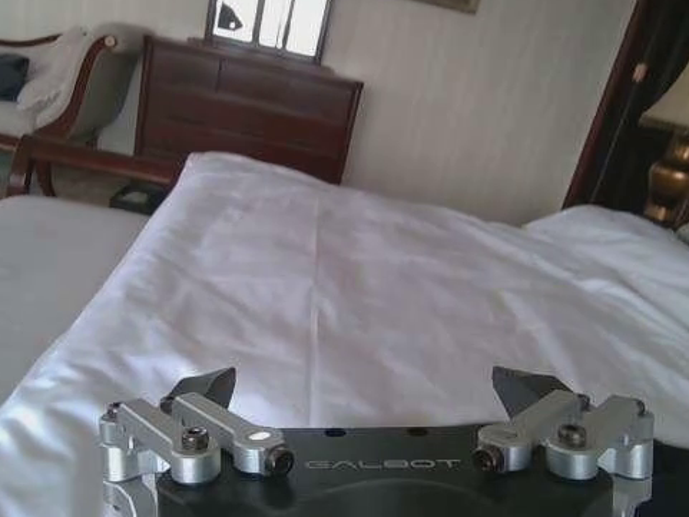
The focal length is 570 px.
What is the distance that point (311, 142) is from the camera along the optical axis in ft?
10.163

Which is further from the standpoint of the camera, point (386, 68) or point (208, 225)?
point (386, 68)

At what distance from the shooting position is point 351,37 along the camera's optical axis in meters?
3.371

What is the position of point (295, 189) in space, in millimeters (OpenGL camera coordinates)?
(-128, 181, -1480)

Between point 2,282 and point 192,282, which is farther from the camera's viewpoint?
point 2,282

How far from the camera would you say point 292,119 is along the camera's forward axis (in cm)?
304.5

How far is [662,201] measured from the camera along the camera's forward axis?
98.20 inches

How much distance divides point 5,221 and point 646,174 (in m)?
3.457

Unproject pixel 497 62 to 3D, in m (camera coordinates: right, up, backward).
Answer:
(0.950, 1.217, -3.485)

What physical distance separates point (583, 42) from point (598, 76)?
0.238 m

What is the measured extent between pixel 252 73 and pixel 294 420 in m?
2.649

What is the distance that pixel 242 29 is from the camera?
3.251 meters

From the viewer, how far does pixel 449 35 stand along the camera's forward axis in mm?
3408

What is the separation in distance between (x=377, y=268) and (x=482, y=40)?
282.2cm

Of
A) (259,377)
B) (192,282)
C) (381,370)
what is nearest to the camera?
(259,377)

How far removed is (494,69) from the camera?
3.497 m

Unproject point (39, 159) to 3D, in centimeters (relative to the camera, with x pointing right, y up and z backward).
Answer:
(-86.7, 28.1, -157.8)

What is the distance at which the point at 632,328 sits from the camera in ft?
3.656

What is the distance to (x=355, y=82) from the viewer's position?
300.6 cm

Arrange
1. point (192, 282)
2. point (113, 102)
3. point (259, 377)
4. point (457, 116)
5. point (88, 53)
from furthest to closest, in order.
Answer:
point (457, 116) → point (113, 102) → point (88, 53) → point (192, 282) → point (259, 377)

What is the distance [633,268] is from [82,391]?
4.272 feet

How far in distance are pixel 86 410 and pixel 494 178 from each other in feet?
11.484
